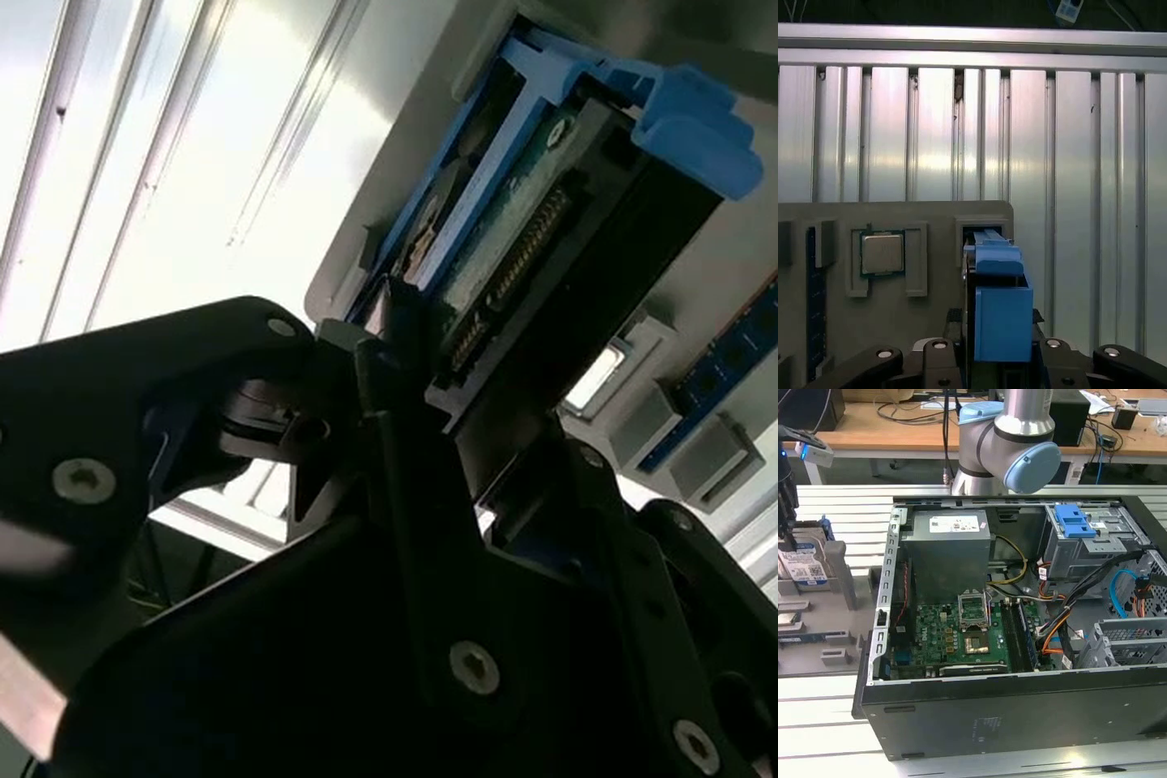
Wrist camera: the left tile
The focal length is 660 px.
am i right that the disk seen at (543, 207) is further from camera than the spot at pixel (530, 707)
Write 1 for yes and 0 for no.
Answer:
1
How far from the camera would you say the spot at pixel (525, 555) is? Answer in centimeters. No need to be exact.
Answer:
Close to 12 centimeters.
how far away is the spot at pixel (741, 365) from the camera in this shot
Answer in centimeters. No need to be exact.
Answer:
The depth is 25 centimeters.
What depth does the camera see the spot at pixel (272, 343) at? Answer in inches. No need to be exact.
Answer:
4 inches, roughly.
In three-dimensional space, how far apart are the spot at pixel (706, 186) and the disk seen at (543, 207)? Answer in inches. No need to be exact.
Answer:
Roughly 1 inch in a straight line.
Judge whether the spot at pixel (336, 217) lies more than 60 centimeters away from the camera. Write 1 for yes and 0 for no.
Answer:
0
